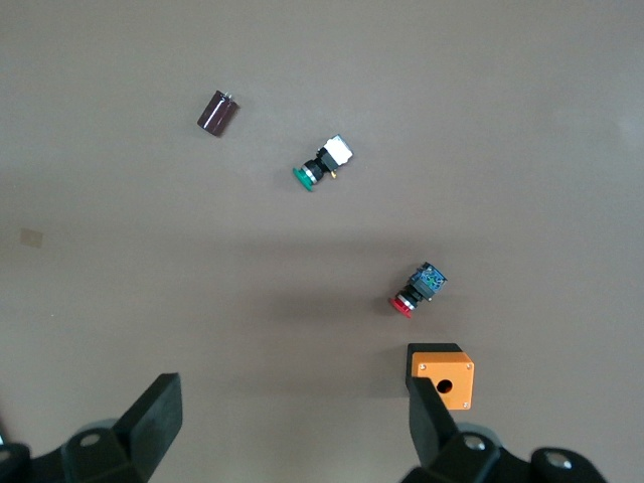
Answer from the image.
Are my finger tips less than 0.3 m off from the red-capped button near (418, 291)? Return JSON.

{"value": false}

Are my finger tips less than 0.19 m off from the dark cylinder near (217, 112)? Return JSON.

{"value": false}

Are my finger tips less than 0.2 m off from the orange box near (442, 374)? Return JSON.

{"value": false}

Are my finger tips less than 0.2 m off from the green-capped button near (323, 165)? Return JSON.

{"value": false}

